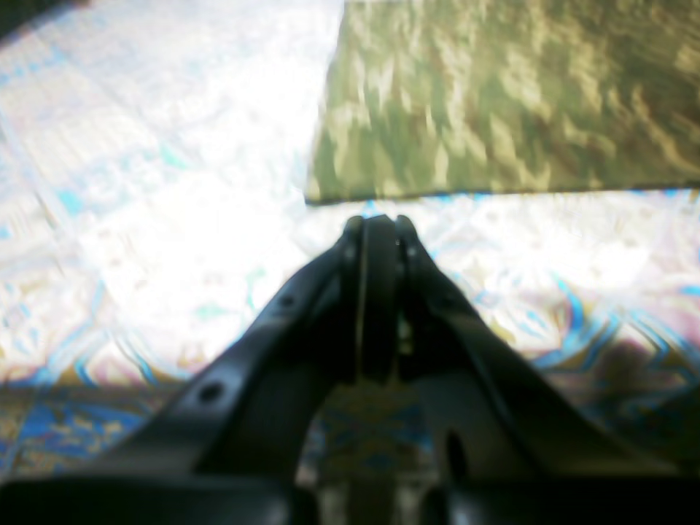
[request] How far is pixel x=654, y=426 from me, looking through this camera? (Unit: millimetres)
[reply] 191 millimetres
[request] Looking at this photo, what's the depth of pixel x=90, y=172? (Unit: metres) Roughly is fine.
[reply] 0.33 metres
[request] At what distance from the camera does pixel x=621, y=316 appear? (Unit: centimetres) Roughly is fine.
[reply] 19 centimetres
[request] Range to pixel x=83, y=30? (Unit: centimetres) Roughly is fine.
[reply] 61 centimetres
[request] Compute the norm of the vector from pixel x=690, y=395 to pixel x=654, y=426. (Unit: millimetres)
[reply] 24 millimetres
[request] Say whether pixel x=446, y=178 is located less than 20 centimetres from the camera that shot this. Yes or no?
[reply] no
